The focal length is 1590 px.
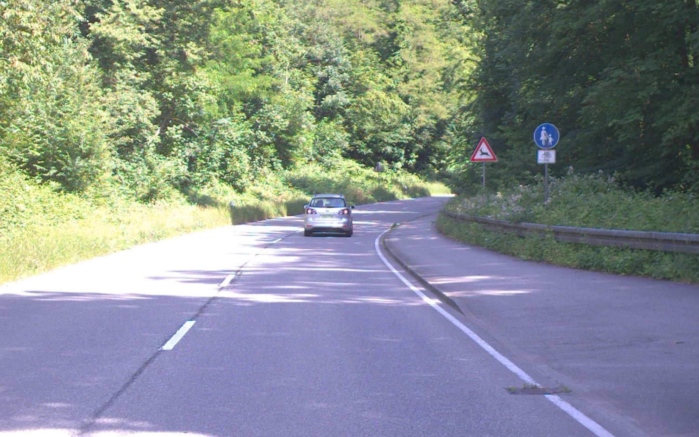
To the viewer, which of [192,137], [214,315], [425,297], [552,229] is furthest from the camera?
[192,137]

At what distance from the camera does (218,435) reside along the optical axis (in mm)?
10595

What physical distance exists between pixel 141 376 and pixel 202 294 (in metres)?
11.8

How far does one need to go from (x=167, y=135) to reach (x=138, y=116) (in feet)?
8.71

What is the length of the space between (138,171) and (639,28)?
24088mm

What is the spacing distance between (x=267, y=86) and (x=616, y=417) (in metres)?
67.7

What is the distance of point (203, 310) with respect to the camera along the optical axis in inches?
885

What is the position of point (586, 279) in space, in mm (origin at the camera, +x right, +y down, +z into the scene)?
(4092, 1041, 27557)

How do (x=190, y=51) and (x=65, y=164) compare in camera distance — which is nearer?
(x=65, y=164)

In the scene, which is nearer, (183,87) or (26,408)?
(26,408)

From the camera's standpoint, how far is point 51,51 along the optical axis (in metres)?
34.6

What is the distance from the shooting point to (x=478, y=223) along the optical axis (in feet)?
152

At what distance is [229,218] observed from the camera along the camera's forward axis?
66639 millimetres

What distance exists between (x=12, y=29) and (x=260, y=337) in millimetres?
17791

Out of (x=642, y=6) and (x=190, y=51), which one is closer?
(x=642, y=6)

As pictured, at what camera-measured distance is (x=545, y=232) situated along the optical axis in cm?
3371

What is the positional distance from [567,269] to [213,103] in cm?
4788

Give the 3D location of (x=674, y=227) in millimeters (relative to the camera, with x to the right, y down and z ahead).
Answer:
(5817, 165, 28540)

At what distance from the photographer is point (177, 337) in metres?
18.1

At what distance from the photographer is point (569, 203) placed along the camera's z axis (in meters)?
38.3

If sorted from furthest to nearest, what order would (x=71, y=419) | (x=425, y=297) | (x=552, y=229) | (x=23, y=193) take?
(x=23, y=193) → (x=552, y=229) → (x=425, y=297) → (x=71, y=419)

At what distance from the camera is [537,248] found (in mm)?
35348

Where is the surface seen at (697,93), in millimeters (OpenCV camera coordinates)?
(9133, -3242, 41888)
